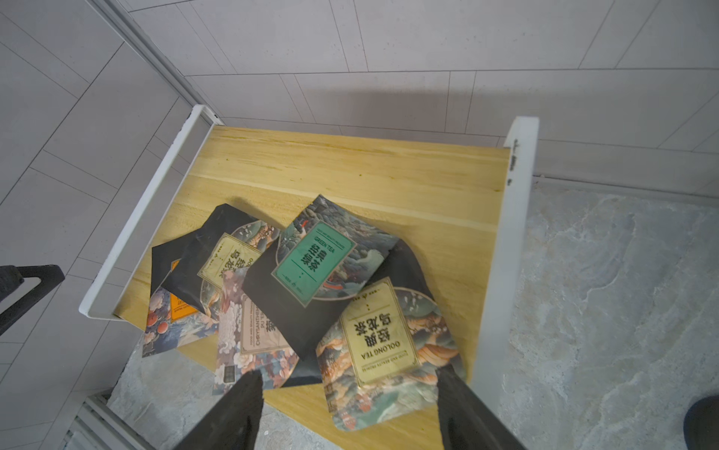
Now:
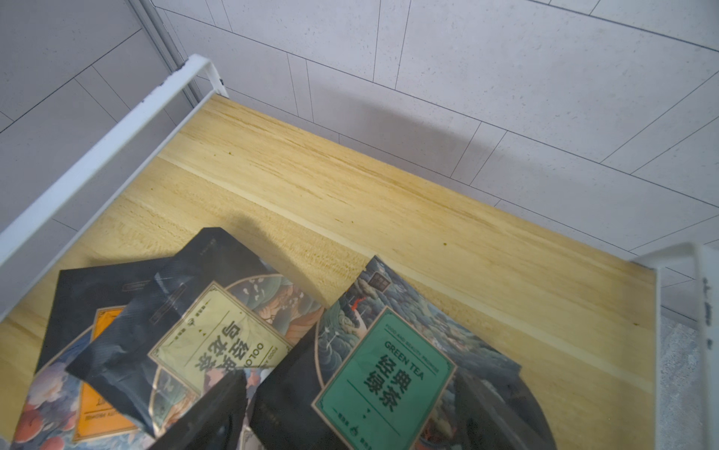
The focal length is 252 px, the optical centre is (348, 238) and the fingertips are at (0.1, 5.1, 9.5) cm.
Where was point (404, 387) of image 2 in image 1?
[322, 258]
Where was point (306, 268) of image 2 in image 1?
[274, 214]
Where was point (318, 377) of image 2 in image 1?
[278, 265]
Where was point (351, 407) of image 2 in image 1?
[293, 273]
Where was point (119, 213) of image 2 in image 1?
[174, 212]
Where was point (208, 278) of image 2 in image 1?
[221, 231]
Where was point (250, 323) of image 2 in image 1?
[244, 249]
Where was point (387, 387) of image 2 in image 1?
[313, 260]
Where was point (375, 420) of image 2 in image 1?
[305, 277]
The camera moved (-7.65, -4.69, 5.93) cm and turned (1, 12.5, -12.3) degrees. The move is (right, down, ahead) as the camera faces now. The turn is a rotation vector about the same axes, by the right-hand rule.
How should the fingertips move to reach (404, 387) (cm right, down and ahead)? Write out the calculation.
Same point in image 1: (322, 258)
Lens distortion: small
Corrected for the turn = (322, 258) rotated by (-1, -12.5, 12.3) degrees = (260, 251)
Parallax in x = 260 - 404 = -144 px
Pixels from centre = 260 - 348 = -88 px
Depth = (focal length * move right - pixels from centre * move ahead) / parallax = (252 * (-7.65) - (-88) * 5.93) / (-144) = (-1927.8 - (-521.84)) / (-144) = -1405.96 / (-144) = 9.8 cm
Right of the camera ~ 2.2 cm
Down from the camera ~ 5.4 cm
Offset = (right, down, depth) - fingertips = (2.2, 5.4, 9.8) - (0.1, 5.1, 9.5) = (2.1, 0.3, 0.3) cm
Between the fingers? maybe
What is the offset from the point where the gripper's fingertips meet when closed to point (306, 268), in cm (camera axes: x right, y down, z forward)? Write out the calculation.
Same point in image 1: (274, 214)
Lens distortion: small
Corrected for the turn = (274, 214) rotated by (-1, -12.5, 12.3) degrees = (217, 194)
Parallax in x = 217 - 306 = -89 px
Pixels from centre = 217 - 348 = -131 px
Depth = (focal length * move right - pixels from centre * move ahead) / parallax = (252 * (-7.65) - (-131) * 5.93) / (-89) = (-1927.8 - (-776.83)) / (-89) = -1150.97 / (-89) = 12.9 cm
Right of the camera = (x - centre x) * depth / focal length = (306 - 348) * 12.9 / 252 = -2.2 cm
Down from the camera = (y - centre y) * depth / focal length = (268 - 238) * 12.9 / 252 = 1.5 cm
Offset = (right, down, depth) - fingertips = (-2.2, 1.5, 12.9) - (0.1, 5.1, 9.5) = (-2.3, -3.6, 3.4) cm
Between the fingers? no
